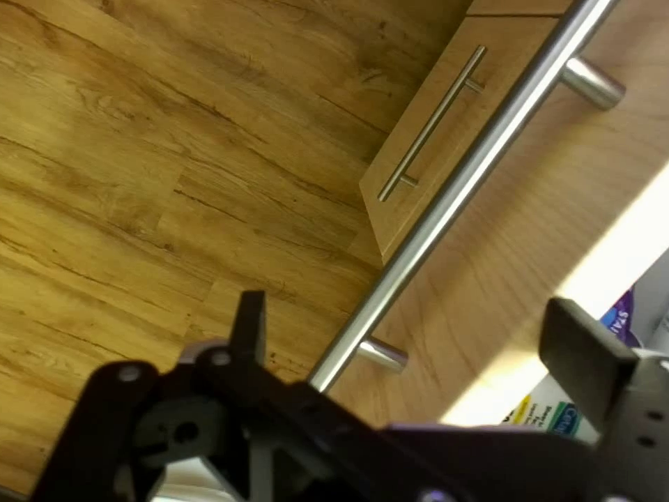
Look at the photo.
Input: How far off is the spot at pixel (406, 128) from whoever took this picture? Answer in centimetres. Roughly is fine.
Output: 81 cm, roughly.
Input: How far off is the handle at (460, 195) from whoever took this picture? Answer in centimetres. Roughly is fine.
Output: 20 cm, roughly.
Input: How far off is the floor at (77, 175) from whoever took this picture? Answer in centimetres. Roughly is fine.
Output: 96 cm, roughly.
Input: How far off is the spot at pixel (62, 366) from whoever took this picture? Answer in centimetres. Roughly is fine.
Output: 118 cm, roughly.
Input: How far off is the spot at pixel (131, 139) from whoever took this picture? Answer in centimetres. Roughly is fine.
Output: 94 cm, roughly.
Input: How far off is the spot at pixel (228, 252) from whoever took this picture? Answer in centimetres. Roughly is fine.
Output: 105 cm, roughly.
